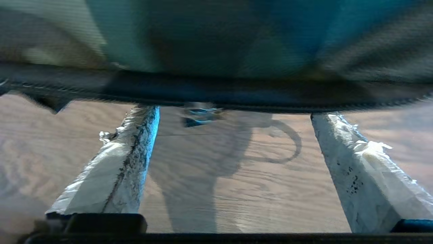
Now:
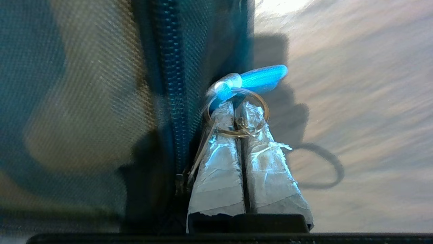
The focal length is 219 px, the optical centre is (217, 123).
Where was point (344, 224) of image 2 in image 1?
[325, 170]
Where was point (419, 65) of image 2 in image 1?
out of view
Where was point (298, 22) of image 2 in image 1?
out of view
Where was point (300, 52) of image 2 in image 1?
out of view
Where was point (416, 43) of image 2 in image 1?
out of view
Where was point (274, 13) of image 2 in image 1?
out of view
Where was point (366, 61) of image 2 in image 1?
out of view
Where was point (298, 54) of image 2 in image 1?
out of view
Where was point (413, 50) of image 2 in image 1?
out of view
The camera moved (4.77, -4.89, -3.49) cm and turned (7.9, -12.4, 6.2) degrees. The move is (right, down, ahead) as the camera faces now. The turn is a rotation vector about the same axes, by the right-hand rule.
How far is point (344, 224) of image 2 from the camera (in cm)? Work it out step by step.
Same point in image 1: (325, 170)
Lens distortion: small
With the camera's turn undone = (325, 170) rotated by (-7.9, 12.4, -6.2) degrees = (406, 195)
Parallax in x = 406 - 344 = 62 px
Pixels from centre = 406 - 217 = 189 px
Depth = (focal length * move right - pixels from centre * move ahead) / parallax = (219 * 4.77 - 189 * (-3.49)) / 62 = (1044.63 - (-659.61)) / 62 = 1704.24 / 62 = 27.5 cm
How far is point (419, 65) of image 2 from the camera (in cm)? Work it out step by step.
Same point in image 1: out of view, so can't triangulate
Estimated depth ≈ 18.6 cm
